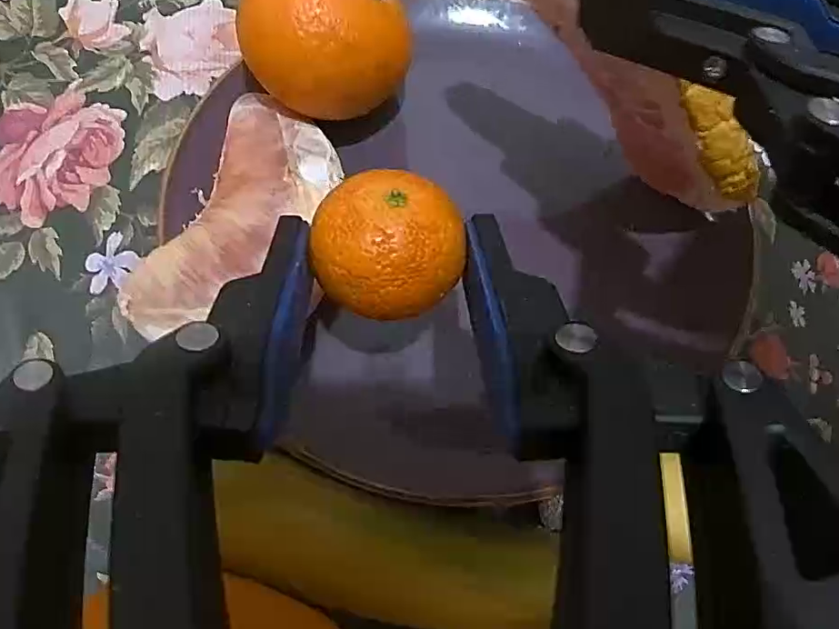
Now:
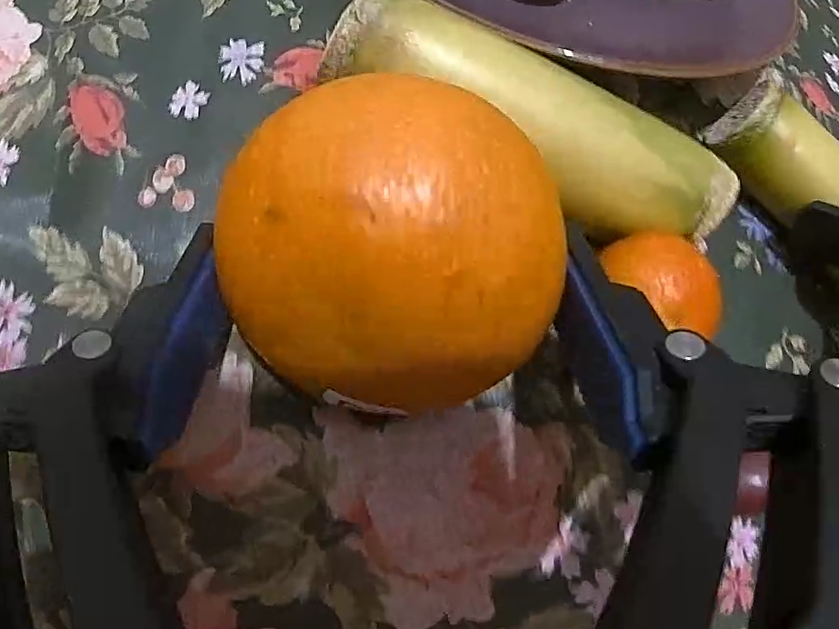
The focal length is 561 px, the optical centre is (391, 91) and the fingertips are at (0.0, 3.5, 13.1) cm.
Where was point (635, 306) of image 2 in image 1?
out of view
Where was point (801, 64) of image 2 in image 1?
[757, 323]
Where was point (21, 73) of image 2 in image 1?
out of view
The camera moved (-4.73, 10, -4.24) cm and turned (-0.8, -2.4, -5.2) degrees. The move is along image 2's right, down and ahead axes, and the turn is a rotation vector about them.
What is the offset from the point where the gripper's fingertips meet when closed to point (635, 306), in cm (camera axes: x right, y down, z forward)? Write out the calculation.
Same point in image 1: out of view, so can't triangulate
Depth by eye ≈ 8.2 cm
Right of the camera ≈ 4.1 cm
Down from the camera ≈ 3.6 cm
Offset = (right, down, depth) − fingertips = (4.1, 3.6, 8.2) − (0.0, 3.5, 13.1) = (4.1, 0.1, -4.9) cm
Is that point where the fingertips would close? maybe
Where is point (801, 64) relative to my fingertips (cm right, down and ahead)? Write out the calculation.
Same point in image 1: (757, 323)
Lens distortion: too large to triangulate
Depth by eye ≈ 19.5 cm
Right of the camera ≈ 17.7 cm
Down from the camera ≈ -1.2 cm
Offset = (right, down, depth) − fingertips = (17.7, -1.2, 19.5) − (0.0, 3.5, 13.1) = (17.7, -4.7, 6.4) cm
Is that point where the fingertips would close? no
